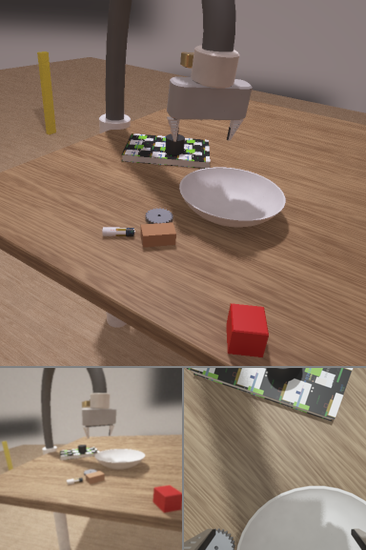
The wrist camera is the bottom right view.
How should I move, left or right, to get my gripper in line with the gear? left
In the wrist camera image, does the gripper need to move up or down to point straight at the gear? down
How far must the jaws travel forward to reach the level of the gear in mm? A rough figure will do. Digits only. 102
